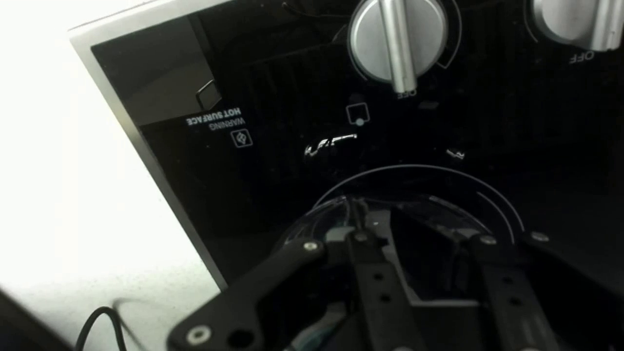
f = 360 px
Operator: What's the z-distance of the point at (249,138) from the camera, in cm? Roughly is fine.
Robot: Roughly 20 cm.
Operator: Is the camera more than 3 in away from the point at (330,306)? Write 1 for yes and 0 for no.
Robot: 1
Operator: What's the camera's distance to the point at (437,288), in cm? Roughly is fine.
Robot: Roughly 11 cm.
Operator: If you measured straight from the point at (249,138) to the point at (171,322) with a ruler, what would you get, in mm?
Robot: Roughly 230 mm.
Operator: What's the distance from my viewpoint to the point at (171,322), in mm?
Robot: Roughly 337 mm.
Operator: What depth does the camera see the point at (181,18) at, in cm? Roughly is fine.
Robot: Roughly 17 cm.
